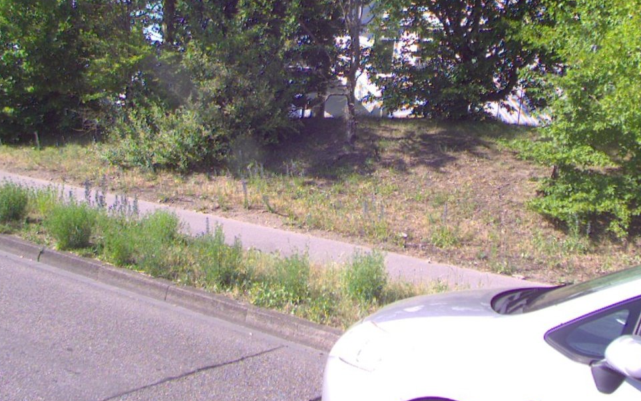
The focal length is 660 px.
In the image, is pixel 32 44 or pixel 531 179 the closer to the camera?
pixel 531 179

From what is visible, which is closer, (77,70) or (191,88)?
(191,88)

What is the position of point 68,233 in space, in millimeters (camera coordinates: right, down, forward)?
(-2921, 364, 7633)

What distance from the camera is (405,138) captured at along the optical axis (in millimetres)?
14674

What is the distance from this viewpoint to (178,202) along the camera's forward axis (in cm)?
1245

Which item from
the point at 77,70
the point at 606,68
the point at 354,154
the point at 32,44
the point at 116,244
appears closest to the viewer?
the point at 116,244

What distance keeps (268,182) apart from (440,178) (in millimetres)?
3382

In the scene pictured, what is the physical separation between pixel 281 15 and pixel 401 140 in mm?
6150

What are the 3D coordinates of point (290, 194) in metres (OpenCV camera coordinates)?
(-0.57, -0.10, 12.46)

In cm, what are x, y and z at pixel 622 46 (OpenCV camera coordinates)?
(416, -204, 894)

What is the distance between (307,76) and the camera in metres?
18.1

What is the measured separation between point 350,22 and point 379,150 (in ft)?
9.12

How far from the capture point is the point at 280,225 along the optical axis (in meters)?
11.1

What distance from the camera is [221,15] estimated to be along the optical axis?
51.5ft

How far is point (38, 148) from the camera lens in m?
16.2

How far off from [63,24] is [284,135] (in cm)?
646

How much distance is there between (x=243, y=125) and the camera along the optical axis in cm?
1415

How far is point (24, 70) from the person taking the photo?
16204 millimetres

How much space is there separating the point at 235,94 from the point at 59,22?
634 cm

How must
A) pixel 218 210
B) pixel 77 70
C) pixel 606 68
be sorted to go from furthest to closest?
pixel 77 70
pixel 218 210
pixel 606 68

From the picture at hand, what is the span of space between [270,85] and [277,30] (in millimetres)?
1957

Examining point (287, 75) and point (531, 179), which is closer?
point (531, 179)

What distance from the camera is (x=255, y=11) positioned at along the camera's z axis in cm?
1501
